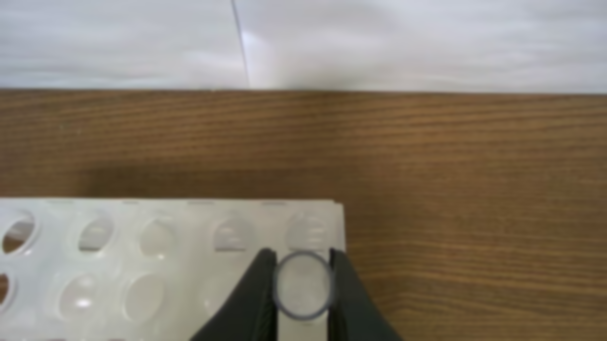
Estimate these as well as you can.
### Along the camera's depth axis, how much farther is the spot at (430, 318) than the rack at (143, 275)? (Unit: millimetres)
About 74 mm.

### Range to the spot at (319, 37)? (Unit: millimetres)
About 231 mm.

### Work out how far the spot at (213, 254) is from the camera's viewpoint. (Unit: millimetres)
About 124 mm.

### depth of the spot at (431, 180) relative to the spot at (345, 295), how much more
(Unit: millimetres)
About 167 mm.

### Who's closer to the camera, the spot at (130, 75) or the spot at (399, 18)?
The spot at (399, 18).

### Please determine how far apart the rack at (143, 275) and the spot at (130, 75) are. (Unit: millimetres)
About 211 mm.

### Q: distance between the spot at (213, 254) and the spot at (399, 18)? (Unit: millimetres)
About 198 mm.

